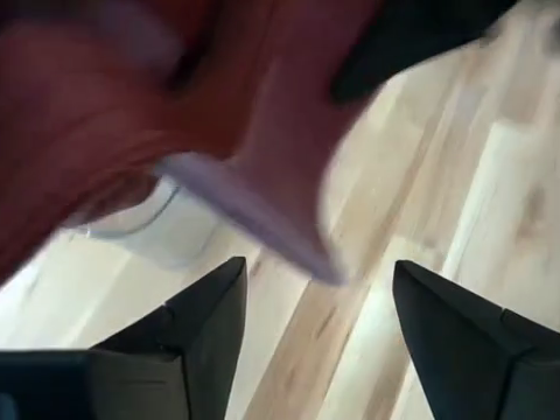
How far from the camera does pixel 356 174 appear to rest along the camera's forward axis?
31.8cm

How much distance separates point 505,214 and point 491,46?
18.2 cm

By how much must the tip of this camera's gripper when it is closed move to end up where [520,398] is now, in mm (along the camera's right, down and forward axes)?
(21, 8, -54)

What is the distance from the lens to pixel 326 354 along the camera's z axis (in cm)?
26.4

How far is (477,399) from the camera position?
65 mm

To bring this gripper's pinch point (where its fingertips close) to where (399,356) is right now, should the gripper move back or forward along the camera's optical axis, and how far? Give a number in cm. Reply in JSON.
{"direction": "forward", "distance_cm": 15.1}

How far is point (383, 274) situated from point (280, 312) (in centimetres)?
8.2

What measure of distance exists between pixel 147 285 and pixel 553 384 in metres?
0.282

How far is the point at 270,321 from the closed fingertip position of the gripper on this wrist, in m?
0.179

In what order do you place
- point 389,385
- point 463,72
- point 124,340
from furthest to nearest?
point 463,72 → point 389,385 → point 124,340

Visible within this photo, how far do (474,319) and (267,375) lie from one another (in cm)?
22.0

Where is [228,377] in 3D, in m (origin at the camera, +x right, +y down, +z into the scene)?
(-0.012, 0.038, 0.086)

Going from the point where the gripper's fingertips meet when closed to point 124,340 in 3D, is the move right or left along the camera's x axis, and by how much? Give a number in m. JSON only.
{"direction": "left", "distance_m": 0.040}

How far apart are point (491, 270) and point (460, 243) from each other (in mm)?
30

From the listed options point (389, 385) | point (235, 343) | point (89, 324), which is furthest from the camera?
point (89, 324)

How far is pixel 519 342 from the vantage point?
6.0cm

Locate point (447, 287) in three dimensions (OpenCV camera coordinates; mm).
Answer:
(38, 18, 84)

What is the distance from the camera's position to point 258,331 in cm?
27.3

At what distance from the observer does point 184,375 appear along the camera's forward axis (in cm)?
6.1

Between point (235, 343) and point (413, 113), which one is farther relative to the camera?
point (413, 113)

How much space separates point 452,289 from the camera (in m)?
0.083

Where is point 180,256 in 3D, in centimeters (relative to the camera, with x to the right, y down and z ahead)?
(-7.8, 3.6, 29.9)

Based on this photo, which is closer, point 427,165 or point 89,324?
point 89,324

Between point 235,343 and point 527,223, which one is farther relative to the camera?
point 527,223

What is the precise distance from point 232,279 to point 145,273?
228mm

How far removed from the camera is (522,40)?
365mm

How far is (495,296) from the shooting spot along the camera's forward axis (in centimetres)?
27.1
